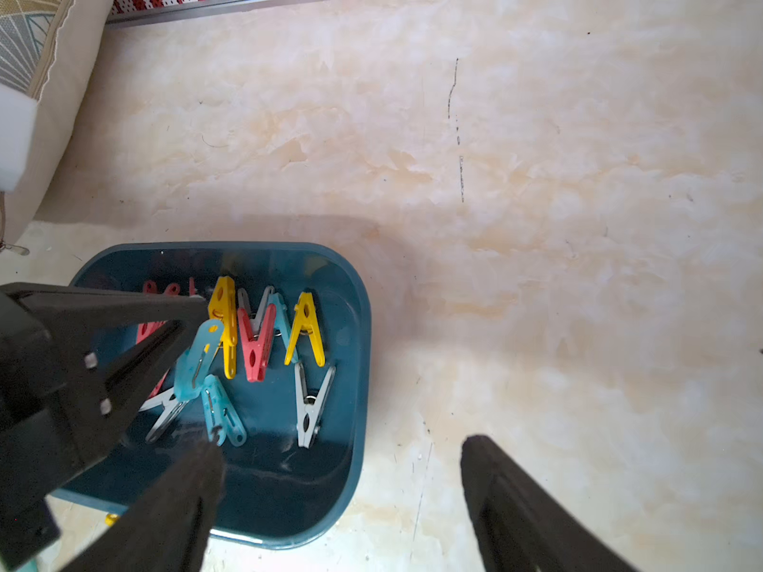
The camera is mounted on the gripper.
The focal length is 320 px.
### Would panning the wrist camera slightly left bring the blue clothespin @ 221,418 nearer the image centre?
yes

### Looking from the bottom of the picture upward, is the yellow clothespin @ 221,308 seen earlier than the blue clothespin @ 221,418?
no

